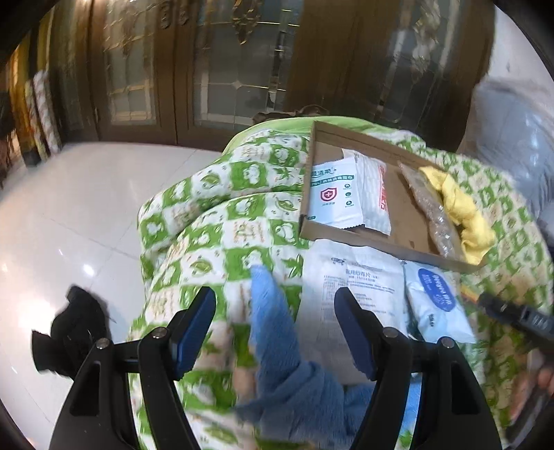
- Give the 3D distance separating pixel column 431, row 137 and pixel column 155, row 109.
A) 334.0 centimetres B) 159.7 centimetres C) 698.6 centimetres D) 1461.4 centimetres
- B)
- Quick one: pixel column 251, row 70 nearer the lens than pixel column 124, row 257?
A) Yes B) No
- B)
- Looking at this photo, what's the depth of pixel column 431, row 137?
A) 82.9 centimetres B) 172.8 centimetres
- A)
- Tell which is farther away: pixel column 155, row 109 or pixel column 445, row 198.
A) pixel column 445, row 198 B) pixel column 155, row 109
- B)
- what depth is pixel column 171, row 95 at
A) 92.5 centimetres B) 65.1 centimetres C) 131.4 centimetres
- A)
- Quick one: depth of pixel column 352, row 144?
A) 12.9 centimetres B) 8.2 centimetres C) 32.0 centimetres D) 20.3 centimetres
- C)
